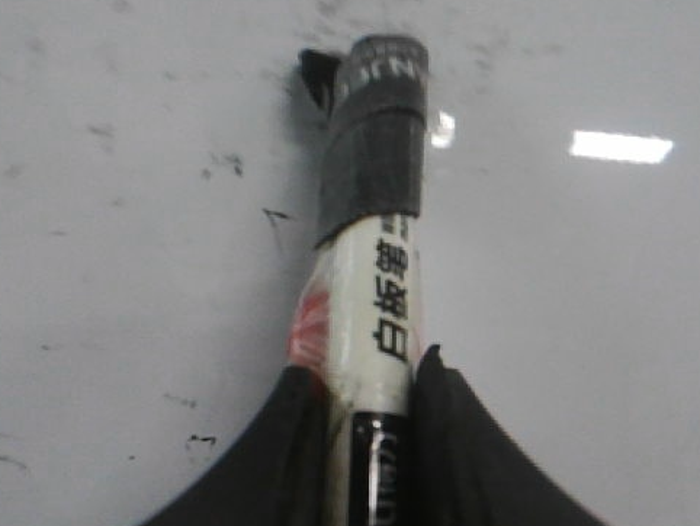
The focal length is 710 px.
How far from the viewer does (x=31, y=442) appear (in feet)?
0.53

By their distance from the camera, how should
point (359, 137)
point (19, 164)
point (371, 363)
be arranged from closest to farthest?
point (371, 363) < point (359, 137) < point (19, 164)

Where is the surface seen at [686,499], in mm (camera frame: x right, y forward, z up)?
(79, 165, -55)

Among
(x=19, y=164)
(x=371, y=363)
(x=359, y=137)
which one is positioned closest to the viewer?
(x=371, y=363)

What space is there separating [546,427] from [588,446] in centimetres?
1.1

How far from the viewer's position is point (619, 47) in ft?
0.51

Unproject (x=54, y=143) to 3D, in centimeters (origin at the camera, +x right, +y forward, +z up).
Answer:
(-6.4, 15.7, 2.6)

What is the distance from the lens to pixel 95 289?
159 millimetres

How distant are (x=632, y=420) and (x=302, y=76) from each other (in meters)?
0.11

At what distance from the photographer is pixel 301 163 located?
157mm

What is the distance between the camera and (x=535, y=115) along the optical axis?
157mm

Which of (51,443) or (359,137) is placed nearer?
(359,137)

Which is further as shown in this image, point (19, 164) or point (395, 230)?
point (19, 164)

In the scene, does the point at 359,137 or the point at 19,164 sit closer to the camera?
the point at 359,137

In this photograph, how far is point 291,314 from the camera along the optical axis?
0.523 ft

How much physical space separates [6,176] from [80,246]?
0.02 meters

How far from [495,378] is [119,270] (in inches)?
3.44

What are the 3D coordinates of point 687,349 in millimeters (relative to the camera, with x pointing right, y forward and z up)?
(77, 162, -20)

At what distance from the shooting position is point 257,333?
160 millimetres

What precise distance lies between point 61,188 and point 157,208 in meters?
0.02

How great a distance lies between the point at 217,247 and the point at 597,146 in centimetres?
8.7

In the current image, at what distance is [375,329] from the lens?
11.8 centimetres

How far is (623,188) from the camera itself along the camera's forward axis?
0.16 meters
